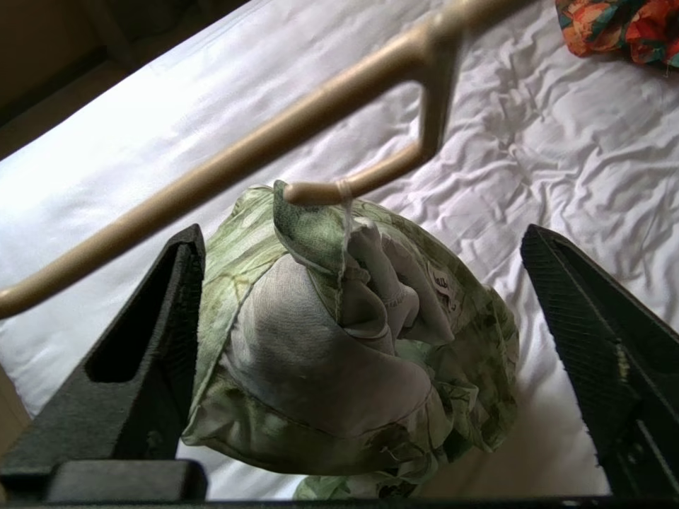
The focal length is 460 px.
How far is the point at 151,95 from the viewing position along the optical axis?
2.230ft

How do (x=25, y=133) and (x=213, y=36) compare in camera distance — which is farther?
(x=25, y=133)

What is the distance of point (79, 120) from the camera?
26.30 inches

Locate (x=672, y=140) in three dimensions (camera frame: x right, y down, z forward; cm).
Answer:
(48.8, -16.7, 66.5)

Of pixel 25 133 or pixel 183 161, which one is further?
pixel 25 133

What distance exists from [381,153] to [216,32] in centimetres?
34.2

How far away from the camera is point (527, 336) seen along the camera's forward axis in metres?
0.572

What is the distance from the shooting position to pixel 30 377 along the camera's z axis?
1.815 ft

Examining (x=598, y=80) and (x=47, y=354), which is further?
(x=598, y=80)

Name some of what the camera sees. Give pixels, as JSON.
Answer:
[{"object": "thin cream wire hanger", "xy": [199, 177]}, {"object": "green flower-print collared shirt", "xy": [340, 339]}]

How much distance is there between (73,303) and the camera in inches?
22.55

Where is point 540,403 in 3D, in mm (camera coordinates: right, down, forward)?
(239, 178, 542)

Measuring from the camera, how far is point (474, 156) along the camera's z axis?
25.52 inches

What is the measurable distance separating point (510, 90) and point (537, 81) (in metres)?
0.050

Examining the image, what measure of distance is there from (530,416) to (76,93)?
157.8 cm

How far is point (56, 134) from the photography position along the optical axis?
660 mm

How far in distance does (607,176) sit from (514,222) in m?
0.158

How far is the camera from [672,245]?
60.9cm
